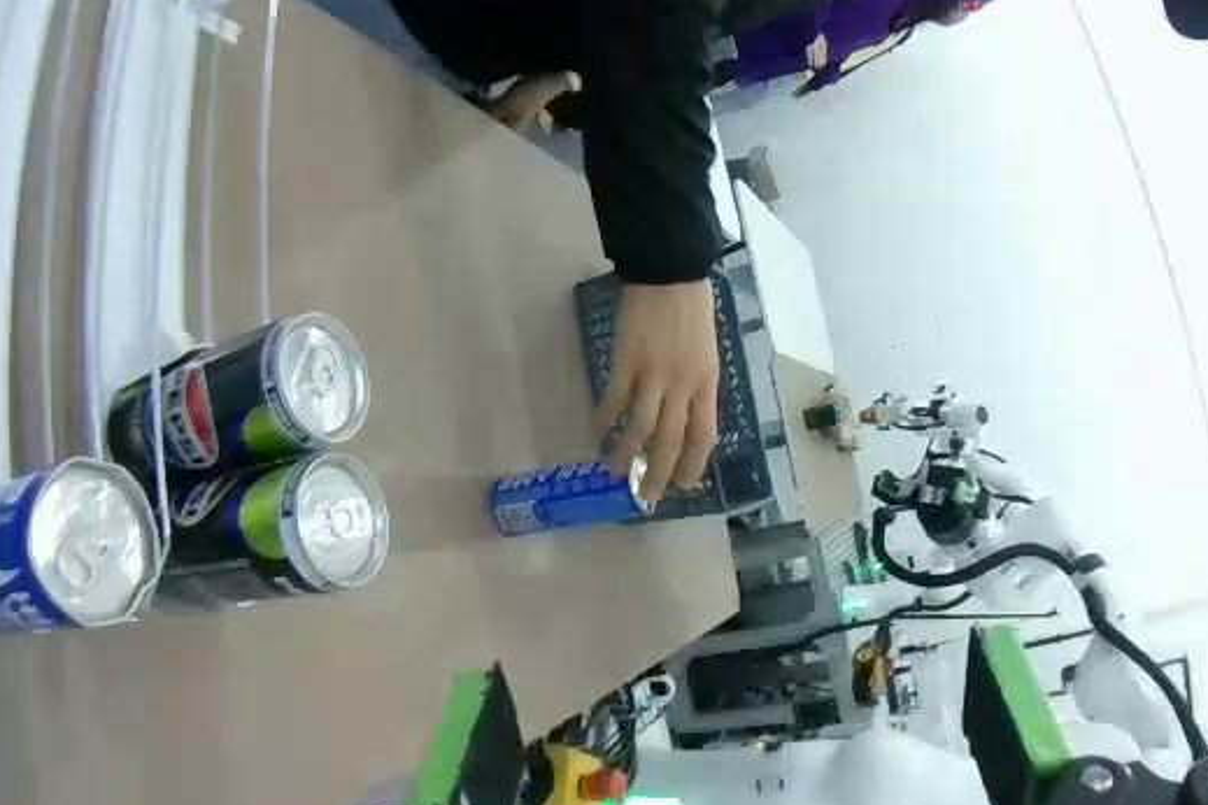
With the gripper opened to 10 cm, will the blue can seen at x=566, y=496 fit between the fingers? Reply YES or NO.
YES
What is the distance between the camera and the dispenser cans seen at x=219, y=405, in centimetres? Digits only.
30.8
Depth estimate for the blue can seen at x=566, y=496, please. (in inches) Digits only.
25.9
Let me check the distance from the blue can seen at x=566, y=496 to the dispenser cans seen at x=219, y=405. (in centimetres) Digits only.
36.8
